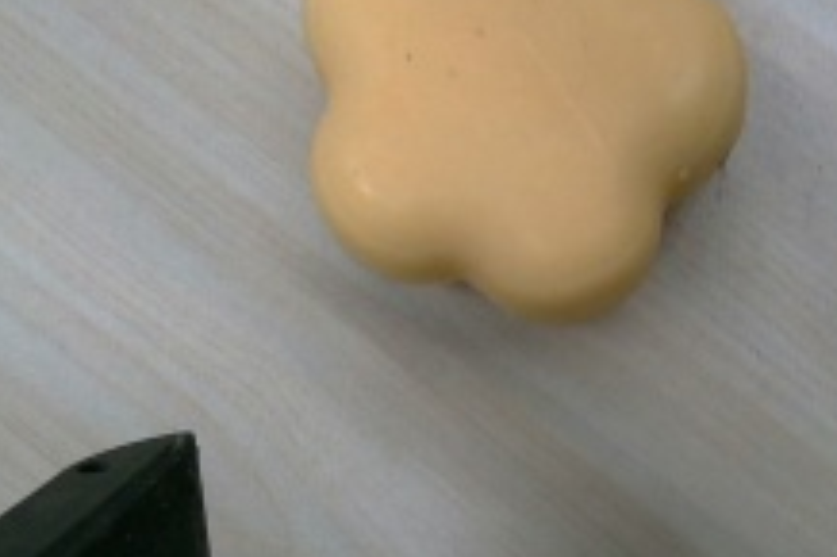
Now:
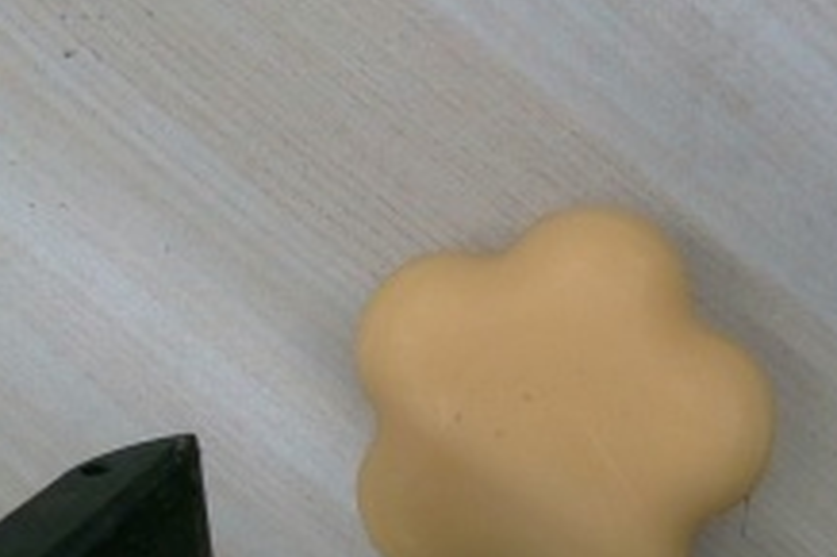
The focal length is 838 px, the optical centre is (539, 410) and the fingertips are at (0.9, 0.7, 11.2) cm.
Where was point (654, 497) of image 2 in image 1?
[617, 138]
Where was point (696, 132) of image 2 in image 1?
out of view
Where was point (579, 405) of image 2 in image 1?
[533, 39]
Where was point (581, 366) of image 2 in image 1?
out of view
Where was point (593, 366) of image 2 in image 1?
out of view
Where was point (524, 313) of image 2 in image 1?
out of view
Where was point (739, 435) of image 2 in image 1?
[704, 77]
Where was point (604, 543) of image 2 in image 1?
[567, 191]
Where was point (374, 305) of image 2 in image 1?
out of view
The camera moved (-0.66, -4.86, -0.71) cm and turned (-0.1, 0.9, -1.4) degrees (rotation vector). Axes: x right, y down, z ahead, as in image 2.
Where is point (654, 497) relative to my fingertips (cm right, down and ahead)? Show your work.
In image 1: (617, 138)
Lens distortion: small
With the camera's turn undone = (617, 138) rotated by (0.1, -0.9, 1.4) degrees = (610, 139)
Shift in y = 139 − 497 = -358 px
Pixels from centre = 139 − 410 = -271 px
Depth = (focal length × move down − pixels from centre × move ahead) / shift = (838 × (-4.86) − (-271) × (-0.71)) / (-358) = (-4072.68 − 192.41) / (-358) = -4265.09 / (-358) = 11.9 cm
Right of the camera = (x − centre x) × depth / focal length = (654 − 539) × 11.9 / 838 = 1.6 cm
Down from the camera = (y − centre y) × depth / focal length = (497 − 410) × 11.9 / 838 = 1.2 cm
From the fingertips = (right, down, depth) − fingertips = (1.6, 1.2, 11.9) − (0.9, 0.7, 11.2) = (0.7, 0.5, 0.7) cm
If I closed now, would that point be between the fingertips? yes
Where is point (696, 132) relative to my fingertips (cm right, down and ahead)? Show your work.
In image 1: out of view, so can't triangulate
Depth by eye ≈ 14.8 cm
Right of the camera = (x − centre x) × depth / focal length = (696 − 539) × 14.8 / 838 = 2.8 cm
Down from the camera = (y − centre y) × depth / focal length = (132 − 410) × 14.8 / 838 = -4.9 cm
From the fingertips = (right, down, depth) − fingertips = (2.8, -4.9, 14.8) − (0.9, 0.7, 11.2) = (1.9, -5.6, 3.6) cm
If I closed now, would that point be between the fingertips? no
